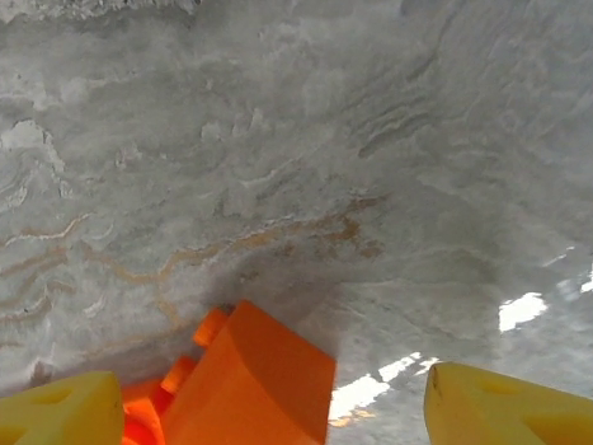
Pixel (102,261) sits 0.128 m from the camera.
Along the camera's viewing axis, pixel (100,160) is 0.121 m out.
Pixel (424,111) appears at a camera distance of 0.108 m.
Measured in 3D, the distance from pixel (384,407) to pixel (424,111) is 0.072 m.
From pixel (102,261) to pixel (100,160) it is 0.026 m.
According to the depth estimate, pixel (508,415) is 0.073 m from the camera.
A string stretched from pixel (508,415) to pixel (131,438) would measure 0.093 m.
